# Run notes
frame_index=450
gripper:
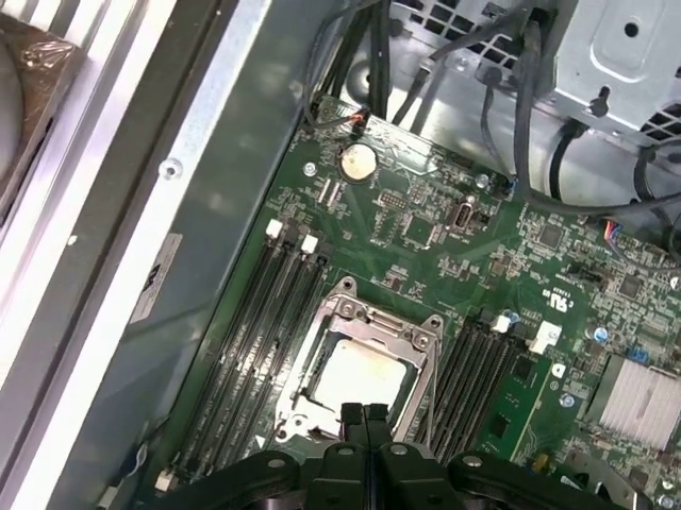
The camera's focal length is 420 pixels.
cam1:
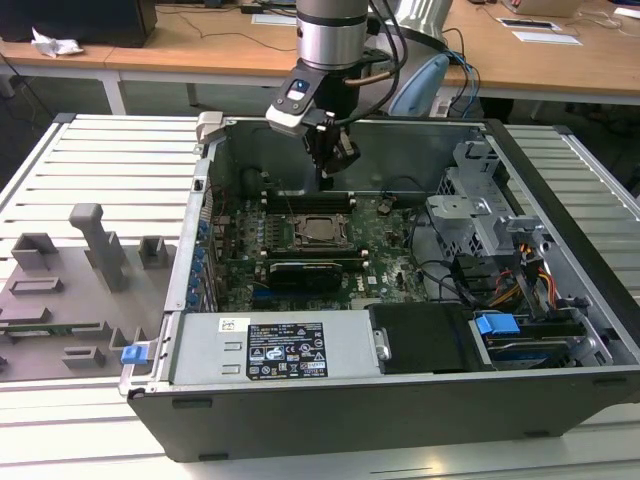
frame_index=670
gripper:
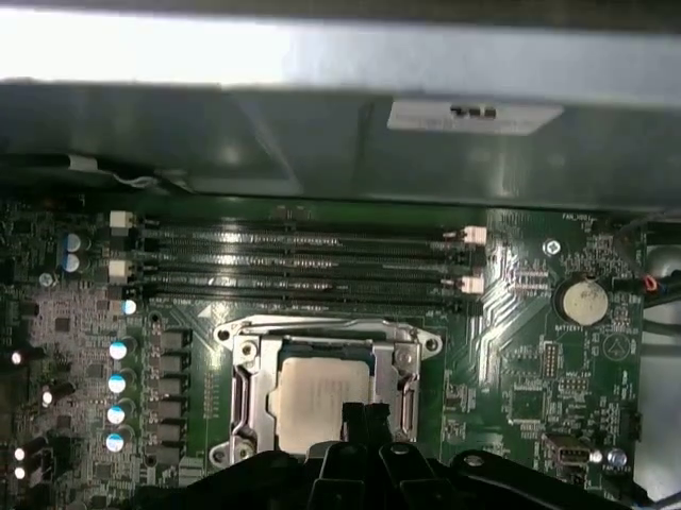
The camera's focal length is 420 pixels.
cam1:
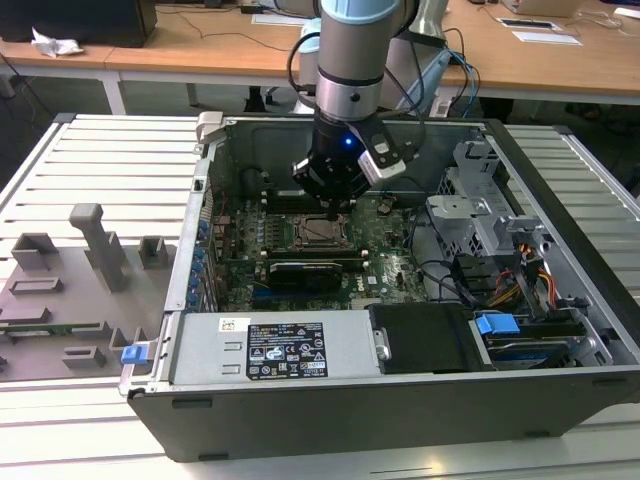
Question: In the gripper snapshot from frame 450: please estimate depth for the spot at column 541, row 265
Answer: 25.0 cm

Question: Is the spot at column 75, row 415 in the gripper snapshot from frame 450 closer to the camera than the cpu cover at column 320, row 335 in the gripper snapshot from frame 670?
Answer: yes

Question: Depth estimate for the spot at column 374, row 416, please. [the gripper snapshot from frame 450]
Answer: 14.2 cm

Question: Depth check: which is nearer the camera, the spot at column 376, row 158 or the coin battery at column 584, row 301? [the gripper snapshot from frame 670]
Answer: the spot at column 376, row 158

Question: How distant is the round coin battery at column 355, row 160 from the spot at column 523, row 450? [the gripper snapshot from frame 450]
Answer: 19.7 cm

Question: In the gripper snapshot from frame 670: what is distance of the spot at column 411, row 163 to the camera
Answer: 11.9 cm

